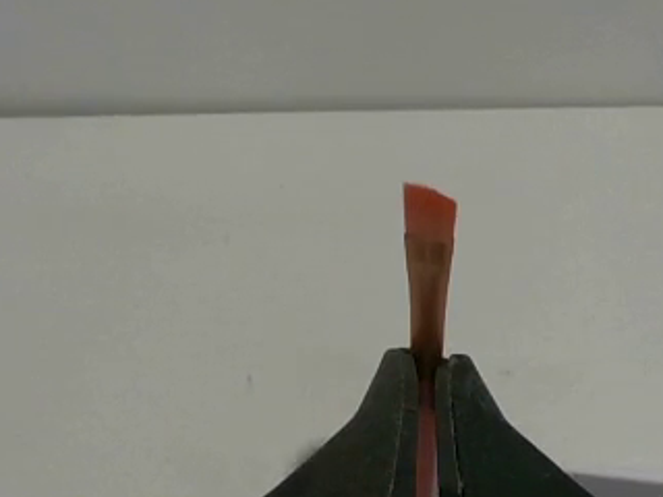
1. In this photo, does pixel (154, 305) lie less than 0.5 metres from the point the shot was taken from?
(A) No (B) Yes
B
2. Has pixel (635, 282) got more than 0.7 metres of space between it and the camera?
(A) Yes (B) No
B
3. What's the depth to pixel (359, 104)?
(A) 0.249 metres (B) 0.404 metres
B
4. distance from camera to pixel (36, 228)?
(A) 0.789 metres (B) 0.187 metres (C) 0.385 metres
C
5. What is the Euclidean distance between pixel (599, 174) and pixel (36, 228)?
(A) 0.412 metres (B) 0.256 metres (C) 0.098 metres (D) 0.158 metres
B
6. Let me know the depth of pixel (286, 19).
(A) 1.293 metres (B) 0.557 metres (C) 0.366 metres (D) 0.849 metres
C
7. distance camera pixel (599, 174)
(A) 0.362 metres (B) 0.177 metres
A
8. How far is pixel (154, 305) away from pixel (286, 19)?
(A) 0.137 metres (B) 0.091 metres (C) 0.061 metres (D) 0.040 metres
A
